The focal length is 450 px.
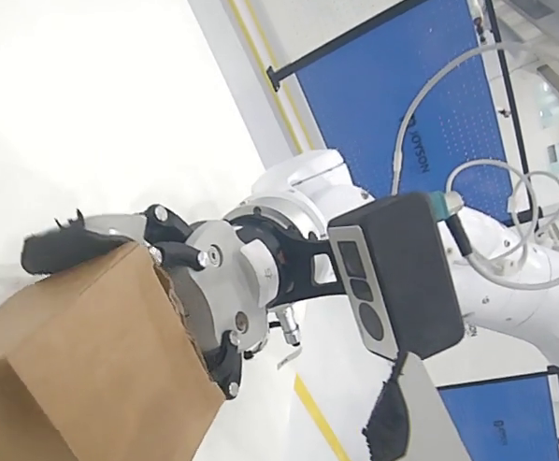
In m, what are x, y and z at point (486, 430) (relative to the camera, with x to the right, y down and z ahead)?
(1.866, 1.770, 4.140)

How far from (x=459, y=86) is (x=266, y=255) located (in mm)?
2950

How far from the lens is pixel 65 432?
11.3 centimetres

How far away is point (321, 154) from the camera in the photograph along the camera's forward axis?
37.0cm

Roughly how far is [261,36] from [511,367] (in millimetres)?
3303

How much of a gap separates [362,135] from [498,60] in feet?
2.546

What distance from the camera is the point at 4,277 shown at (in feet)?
0.649

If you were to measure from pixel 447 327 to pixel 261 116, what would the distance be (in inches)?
107.65

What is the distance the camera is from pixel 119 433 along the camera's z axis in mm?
133

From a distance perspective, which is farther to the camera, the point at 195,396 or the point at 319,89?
the point at 319,89

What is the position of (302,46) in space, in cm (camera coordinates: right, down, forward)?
(11.3, -106.0, 299.0)

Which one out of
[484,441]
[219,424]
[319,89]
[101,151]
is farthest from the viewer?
[484,441]

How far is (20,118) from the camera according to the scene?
245mm

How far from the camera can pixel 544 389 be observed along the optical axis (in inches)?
154.53

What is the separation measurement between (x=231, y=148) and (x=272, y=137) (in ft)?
7.860

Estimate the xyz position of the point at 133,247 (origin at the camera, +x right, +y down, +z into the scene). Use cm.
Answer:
(-5.9, 0.6, 18.1)

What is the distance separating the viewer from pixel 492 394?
404.1 cm

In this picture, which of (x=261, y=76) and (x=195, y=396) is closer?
(x=195, y=396)

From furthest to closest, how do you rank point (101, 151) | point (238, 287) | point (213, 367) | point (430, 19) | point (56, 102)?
point (430, 19) → point (101, 151) → point (56, 102) → point (238, 287) → point (213, 367)

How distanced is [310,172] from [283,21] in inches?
111.28

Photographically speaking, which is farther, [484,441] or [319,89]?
[484,441]

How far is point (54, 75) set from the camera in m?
0.286

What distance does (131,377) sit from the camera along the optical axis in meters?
0.148
